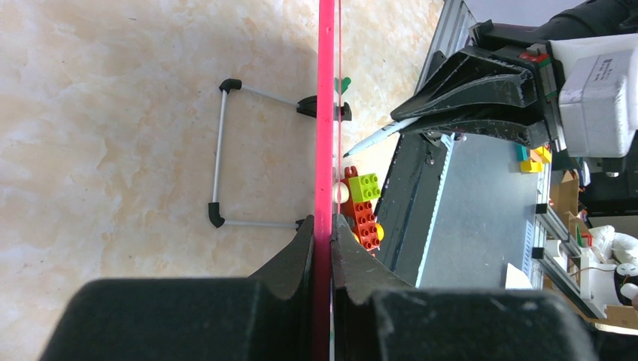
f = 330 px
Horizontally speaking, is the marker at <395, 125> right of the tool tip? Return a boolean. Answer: True
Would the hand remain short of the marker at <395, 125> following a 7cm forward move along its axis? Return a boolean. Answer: True
